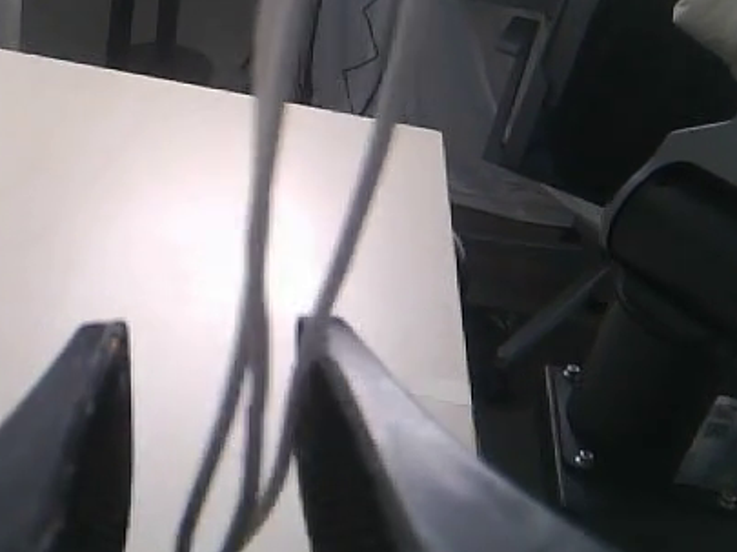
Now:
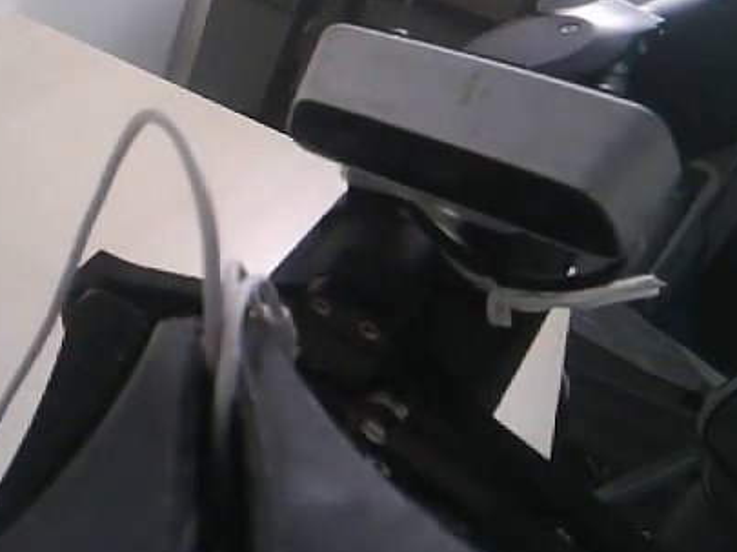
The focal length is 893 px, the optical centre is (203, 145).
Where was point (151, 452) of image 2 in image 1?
on the gripper
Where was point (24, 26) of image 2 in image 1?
out of view
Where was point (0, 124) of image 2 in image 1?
out of view
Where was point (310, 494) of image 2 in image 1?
on the gripper
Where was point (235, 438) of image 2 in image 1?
on the gripper
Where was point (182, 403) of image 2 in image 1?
on the gripper
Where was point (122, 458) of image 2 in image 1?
on the gripper
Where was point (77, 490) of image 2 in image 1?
on the gripper
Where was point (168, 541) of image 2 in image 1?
on the gripper
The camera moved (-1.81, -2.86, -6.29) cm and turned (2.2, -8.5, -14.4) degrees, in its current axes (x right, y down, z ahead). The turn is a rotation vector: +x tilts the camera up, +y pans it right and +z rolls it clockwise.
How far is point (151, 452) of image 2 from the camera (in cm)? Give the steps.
In image 1: it moves with the camera, so can't triangulate
Depth ≈ 8.3 cm
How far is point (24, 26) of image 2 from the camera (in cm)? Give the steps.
In image 1: out of view, so can't triangulate
Depth ≈ 108.3 cm
